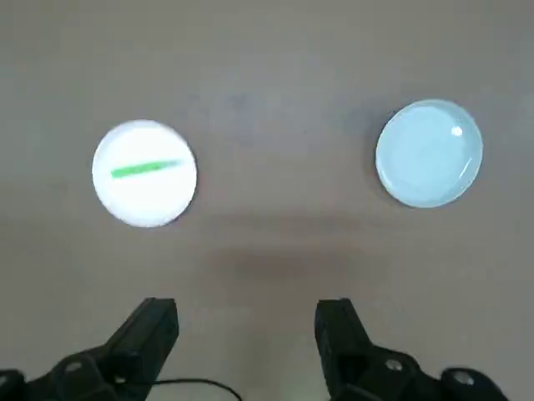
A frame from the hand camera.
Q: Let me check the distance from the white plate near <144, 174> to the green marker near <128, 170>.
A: 1.2 inches
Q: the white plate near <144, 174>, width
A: 7.4 inches
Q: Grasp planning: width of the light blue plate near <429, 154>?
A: 7.3 inches
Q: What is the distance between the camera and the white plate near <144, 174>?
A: 22.8 inches
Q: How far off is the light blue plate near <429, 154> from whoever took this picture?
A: 22.3 inches
